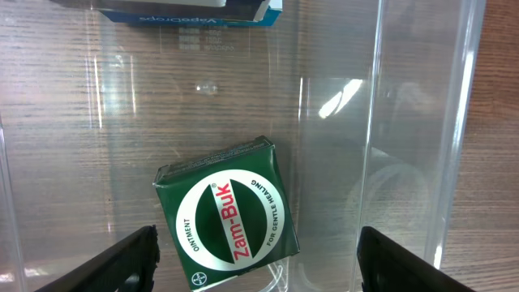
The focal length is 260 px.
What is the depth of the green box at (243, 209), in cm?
12.2
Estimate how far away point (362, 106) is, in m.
0.171
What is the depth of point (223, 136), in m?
0.156
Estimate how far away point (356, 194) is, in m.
0.181
